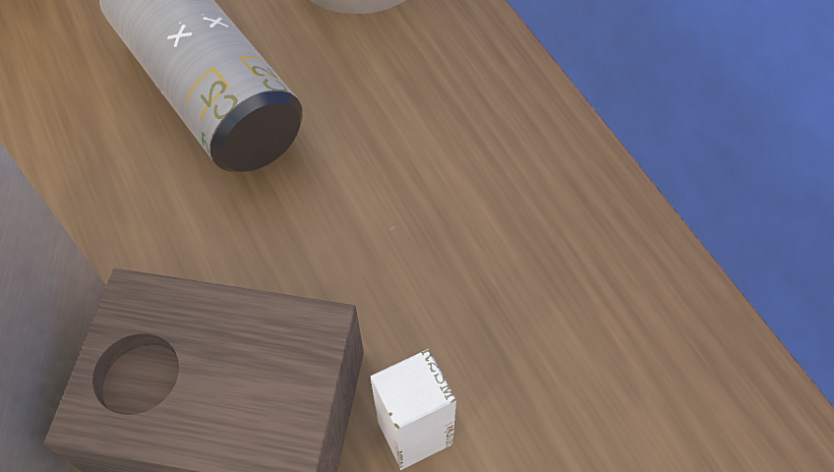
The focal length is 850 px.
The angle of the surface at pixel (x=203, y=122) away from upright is 33°.
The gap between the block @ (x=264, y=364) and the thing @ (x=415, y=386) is 0.5in.
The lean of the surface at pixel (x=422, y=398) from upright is 90°.
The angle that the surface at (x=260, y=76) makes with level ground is 31°.
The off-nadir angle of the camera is 30°.
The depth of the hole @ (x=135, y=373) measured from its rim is 0.5in.
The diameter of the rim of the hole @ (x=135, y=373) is 1.3in.
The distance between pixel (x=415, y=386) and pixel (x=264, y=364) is 2.5in.
